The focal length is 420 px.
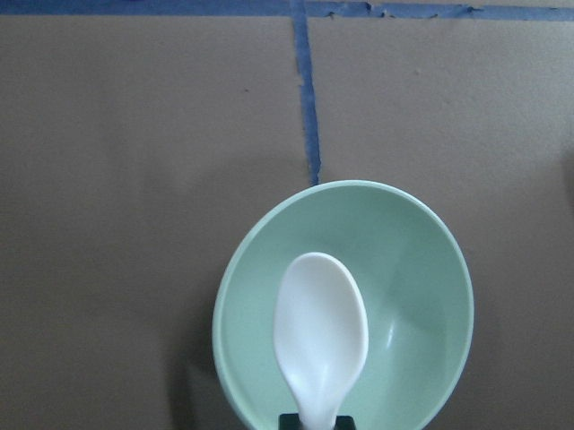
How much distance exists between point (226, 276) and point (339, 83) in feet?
0.483

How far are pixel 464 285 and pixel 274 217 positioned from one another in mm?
109

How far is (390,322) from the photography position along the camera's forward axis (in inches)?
9.82

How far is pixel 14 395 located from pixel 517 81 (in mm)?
368

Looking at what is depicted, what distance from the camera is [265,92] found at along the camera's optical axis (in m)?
0.248

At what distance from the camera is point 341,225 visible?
9.23 inches

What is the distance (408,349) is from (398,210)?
0.083 m

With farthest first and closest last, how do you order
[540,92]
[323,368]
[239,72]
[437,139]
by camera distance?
[540,92], [437,139], [239,72], [323,368]

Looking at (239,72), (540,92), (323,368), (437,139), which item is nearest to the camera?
(323,368)

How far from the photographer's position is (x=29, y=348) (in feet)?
0.695

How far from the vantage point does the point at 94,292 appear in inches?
8.69

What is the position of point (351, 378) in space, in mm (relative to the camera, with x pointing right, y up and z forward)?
(22, -55, 142)

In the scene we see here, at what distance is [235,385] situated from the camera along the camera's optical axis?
19.0 centimetres

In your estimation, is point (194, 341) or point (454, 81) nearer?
point (194, 341)

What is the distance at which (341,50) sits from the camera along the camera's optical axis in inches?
10.33

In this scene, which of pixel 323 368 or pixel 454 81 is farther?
pixel 454 81

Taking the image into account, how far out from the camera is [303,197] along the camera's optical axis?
0.195 meters

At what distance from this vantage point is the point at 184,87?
23.5 cm

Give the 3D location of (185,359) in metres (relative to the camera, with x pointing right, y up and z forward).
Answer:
(-0.057, -0.079, 0.232)

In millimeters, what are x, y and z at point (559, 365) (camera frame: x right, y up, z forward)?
(199, -109, 304)

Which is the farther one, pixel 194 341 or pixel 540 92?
pixel 540 92

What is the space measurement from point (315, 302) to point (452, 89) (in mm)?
207

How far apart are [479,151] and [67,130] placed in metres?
0.258
